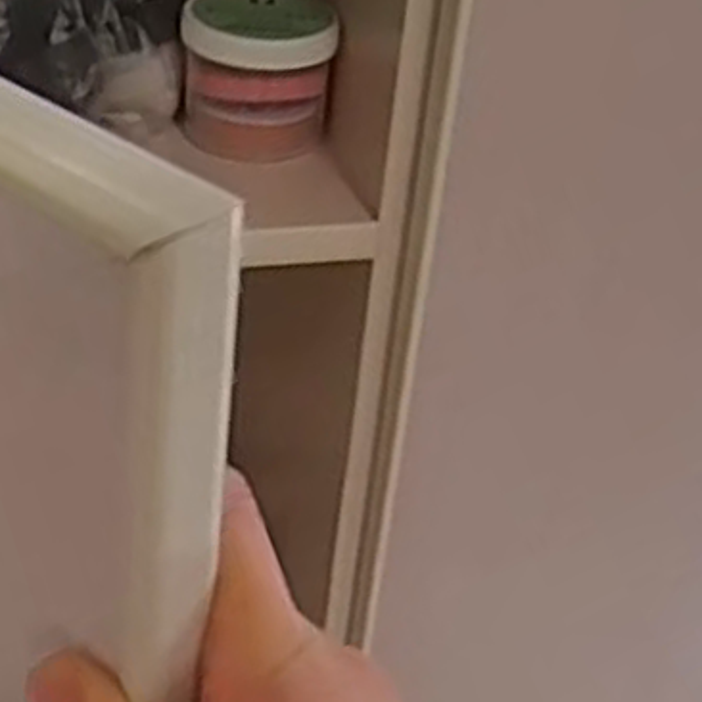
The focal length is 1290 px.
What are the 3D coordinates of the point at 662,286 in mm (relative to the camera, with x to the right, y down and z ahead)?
(163, -34, 679)

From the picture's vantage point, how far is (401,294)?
0.607 m

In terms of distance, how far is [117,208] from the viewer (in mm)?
184

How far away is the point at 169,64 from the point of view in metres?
0.626

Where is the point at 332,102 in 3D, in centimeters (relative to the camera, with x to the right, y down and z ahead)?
(-0.9, -12.6, 64.5)

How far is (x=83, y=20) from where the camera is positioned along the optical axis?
0.594m

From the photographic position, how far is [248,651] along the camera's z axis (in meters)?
0.229

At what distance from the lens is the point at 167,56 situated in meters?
0.623

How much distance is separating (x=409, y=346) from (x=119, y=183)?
17.25 inches

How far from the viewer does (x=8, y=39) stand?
60.2 cm

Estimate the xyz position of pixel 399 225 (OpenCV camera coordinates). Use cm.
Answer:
(2.2, -5.8, 58.7)

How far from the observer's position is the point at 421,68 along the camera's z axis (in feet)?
1.780

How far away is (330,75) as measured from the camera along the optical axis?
25.20 inches
